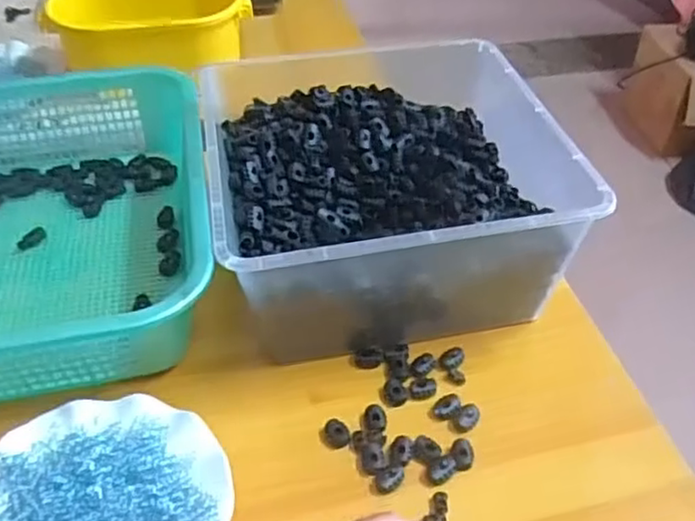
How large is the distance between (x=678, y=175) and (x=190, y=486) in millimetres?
1431

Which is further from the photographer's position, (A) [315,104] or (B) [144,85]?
(B) [144,85]

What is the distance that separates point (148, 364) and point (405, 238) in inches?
9.17

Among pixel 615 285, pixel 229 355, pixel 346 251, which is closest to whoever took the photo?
pixel 346 251

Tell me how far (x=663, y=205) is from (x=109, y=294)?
1450 millimetres

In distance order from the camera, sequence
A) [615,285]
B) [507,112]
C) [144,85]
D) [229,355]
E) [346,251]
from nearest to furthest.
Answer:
[346,251] < [229,355] < [507,112] < [144,85] < [615,285]

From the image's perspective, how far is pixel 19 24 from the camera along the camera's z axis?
107.9cm

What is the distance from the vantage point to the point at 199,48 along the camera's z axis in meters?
0.87

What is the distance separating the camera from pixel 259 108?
2.194 ft

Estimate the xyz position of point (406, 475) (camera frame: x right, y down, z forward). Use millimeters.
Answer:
(43, 156, 488)

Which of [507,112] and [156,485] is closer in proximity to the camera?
[156,485]

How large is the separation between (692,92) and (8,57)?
135.5 centimetres

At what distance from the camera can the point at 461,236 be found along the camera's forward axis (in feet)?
1.56

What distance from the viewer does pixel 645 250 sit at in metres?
1.72

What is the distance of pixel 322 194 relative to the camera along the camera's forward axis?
0.61 m

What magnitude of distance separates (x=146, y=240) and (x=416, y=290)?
28.9 centimetres

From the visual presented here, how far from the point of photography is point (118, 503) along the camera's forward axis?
0.46 metres

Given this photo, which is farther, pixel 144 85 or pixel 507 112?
pixel 144 85

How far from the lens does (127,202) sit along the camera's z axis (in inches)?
28.30

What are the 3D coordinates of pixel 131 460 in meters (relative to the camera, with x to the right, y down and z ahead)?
(-0.150, 0.140, 0.481)

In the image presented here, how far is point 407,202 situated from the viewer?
2.066ft

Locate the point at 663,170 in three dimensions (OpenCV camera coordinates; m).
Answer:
(0.758, -0.217, 1.583)

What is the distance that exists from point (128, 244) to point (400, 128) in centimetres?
29.1
